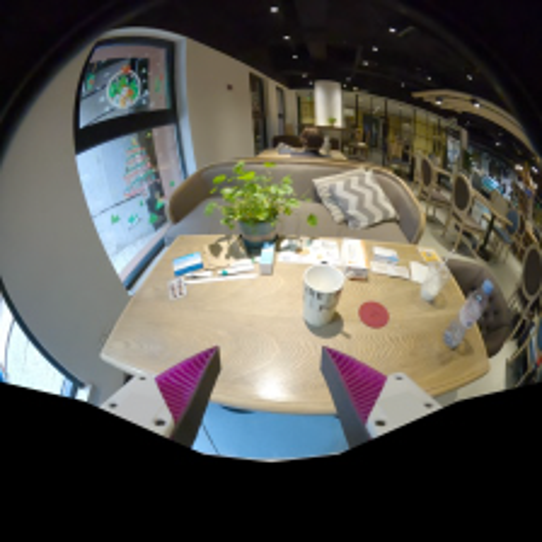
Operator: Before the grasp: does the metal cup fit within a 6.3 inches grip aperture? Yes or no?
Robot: Yes.
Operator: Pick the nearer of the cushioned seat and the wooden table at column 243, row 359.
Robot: The closer one is the wooden table.
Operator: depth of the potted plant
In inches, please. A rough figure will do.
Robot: Looks like 25 inches.
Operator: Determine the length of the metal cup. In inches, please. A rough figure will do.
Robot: Best guess, 6 inches.
